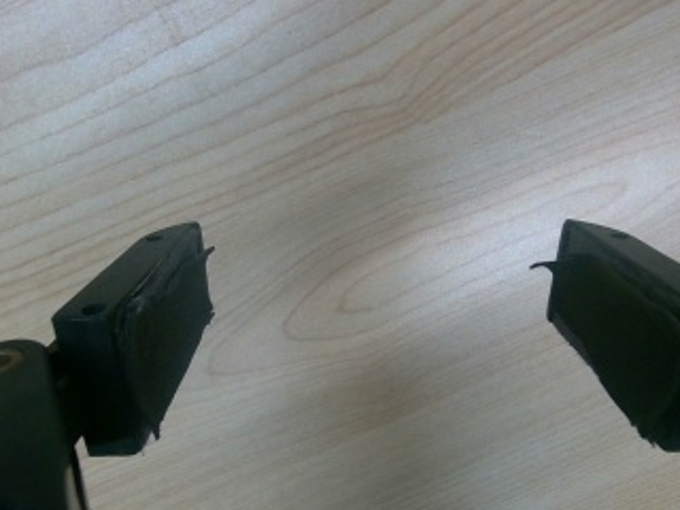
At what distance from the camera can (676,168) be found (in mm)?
153

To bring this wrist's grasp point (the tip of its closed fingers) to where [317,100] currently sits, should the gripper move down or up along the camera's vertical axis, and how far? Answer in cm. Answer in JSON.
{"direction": "up", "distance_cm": 5.7}

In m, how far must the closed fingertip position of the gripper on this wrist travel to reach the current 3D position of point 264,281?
0.06

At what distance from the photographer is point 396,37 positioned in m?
0.14

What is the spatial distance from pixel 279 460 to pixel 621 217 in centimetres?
14.8

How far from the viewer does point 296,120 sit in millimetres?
149

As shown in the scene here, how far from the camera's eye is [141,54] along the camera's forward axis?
146 mm

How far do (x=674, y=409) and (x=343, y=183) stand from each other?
10.8cm

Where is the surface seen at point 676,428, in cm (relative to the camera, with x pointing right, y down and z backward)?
(5.3, 2.7, -7.1)

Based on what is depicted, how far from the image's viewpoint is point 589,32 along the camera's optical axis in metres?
0.15

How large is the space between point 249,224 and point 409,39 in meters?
0.08

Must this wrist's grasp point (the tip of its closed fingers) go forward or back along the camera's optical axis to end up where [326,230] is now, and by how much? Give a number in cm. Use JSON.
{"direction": "forward", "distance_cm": 4.2}

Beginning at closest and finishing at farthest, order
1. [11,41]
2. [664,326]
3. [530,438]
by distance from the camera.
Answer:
[664,326], [11,41], [530,438]

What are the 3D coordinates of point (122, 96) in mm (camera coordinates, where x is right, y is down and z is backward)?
(-70, -51, -148)

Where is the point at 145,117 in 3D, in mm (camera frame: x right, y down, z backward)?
(-63, -44, -149)

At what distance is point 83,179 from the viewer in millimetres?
152

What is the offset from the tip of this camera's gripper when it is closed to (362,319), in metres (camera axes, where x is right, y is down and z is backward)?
(-0.003, 0.015, -0.047)

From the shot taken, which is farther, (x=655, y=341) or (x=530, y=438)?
(x=530, y=438)

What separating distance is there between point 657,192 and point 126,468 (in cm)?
21.2

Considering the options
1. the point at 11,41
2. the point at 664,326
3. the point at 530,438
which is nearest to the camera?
the point at 664,326

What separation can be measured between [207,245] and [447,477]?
0.12 meters

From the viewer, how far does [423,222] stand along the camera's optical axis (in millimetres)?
155

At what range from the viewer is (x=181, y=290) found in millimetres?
92

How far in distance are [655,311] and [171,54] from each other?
146mm

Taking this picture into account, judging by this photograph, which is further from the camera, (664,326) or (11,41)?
(11,41)

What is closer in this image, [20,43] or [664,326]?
[664,326]

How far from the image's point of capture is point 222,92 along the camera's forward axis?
0.15 m
